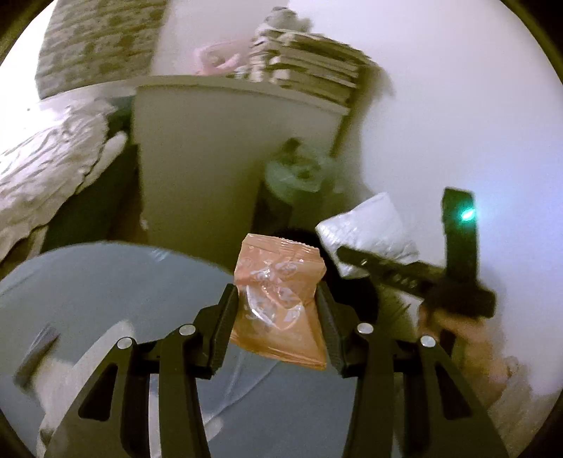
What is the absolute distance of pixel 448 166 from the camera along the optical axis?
1.070 ft

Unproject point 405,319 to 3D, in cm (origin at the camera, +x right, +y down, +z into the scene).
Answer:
(30.2, 19.6, 41.3)

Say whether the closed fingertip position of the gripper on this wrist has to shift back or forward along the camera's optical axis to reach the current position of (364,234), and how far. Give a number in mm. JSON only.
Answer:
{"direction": "forward", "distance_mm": 96}

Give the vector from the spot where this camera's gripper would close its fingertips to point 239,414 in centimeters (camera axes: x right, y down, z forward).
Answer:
(-3.1, 11.9, 0.6)

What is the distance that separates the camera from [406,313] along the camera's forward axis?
417 mm

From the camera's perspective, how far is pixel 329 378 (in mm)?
178

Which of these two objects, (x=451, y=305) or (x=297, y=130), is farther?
(x=297, y=130)

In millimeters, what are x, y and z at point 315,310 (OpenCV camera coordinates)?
(22, 43, 115)

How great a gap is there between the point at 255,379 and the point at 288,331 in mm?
99

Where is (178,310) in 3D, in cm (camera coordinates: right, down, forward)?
(-10.1, 7.8, 19.8)

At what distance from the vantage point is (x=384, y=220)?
0.23 metres

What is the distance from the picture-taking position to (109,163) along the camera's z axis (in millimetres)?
711

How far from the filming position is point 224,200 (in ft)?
2.11

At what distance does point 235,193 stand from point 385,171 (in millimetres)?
430

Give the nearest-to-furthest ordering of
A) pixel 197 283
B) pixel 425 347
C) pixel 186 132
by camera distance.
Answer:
pixel 425 347 → pixel 197 283 → pixel 186 132

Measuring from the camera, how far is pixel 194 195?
1.953 feet

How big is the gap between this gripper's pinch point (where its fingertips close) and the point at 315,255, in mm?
33

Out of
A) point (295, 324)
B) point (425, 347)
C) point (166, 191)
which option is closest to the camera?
point (425, 347)

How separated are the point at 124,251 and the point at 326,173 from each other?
392mm

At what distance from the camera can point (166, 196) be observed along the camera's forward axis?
567mm

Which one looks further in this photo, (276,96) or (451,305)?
(276,96)

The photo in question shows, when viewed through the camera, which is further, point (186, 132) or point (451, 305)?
point (186, 132)

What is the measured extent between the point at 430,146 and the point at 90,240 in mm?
1022

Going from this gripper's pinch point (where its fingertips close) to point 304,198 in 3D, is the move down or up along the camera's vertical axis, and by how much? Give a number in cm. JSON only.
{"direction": "up", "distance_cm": 11.2}

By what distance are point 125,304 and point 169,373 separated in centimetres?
18.0

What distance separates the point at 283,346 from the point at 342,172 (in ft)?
2.09

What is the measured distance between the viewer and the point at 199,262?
0.830ft
